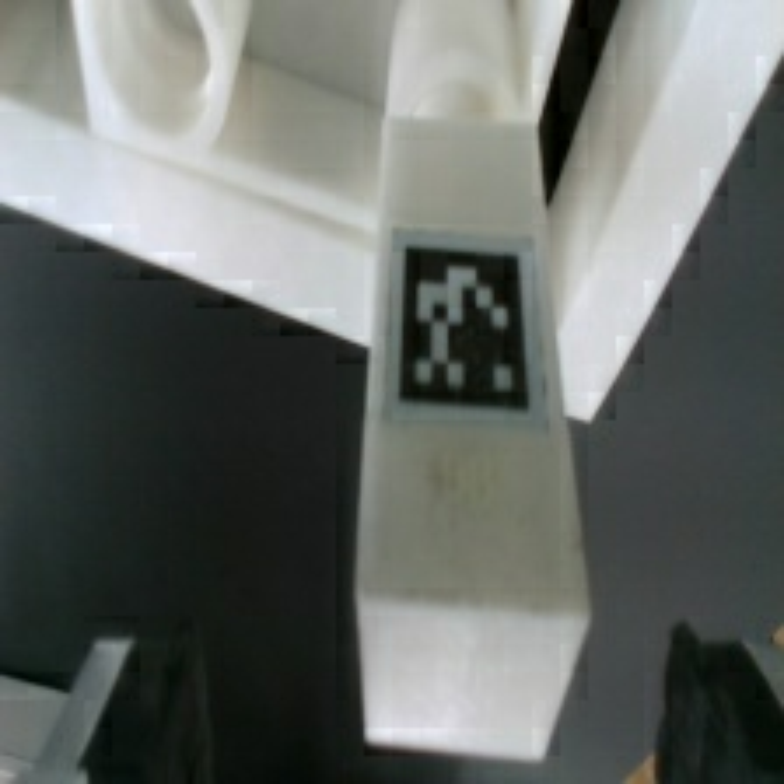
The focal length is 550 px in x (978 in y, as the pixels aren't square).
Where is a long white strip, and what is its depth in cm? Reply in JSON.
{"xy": [680, 82], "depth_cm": 11.5}
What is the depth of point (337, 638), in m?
0.30
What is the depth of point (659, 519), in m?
0.23
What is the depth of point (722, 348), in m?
0.19
